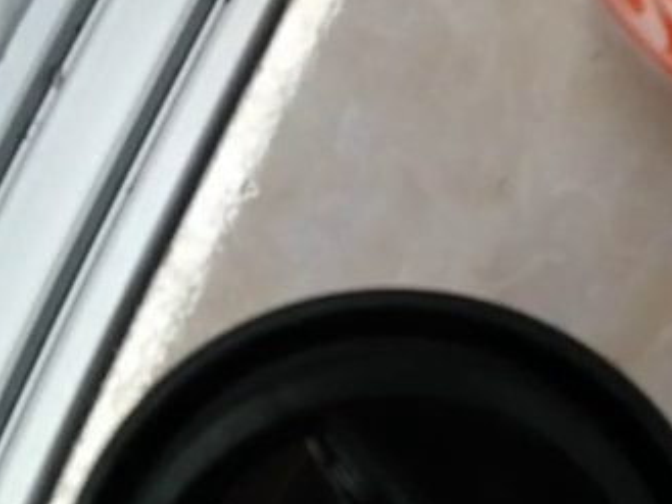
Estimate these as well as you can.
Estimate the true distance between the point at <29, 215> and the rail at <82, 98>. In cm, please.
3.2
Is the point at <644, 345> less than 49 cm from the camera? Write 1 for yes and 0 for no.
1
Now find how far the point at <21, 205> is from the point at <523, 182>. In cm, please.
12.3
